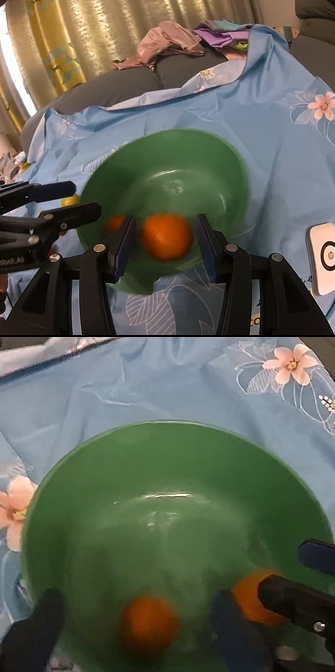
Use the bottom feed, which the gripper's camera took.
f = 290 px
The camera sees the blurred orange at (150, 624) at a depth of 18.0 cm.
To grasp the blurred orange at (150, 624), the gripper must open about 3.9 cm.
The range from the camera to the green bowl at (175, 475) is 27.2 cm.
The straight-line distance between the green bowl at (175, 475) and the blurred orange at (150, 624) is 14.4 cm.
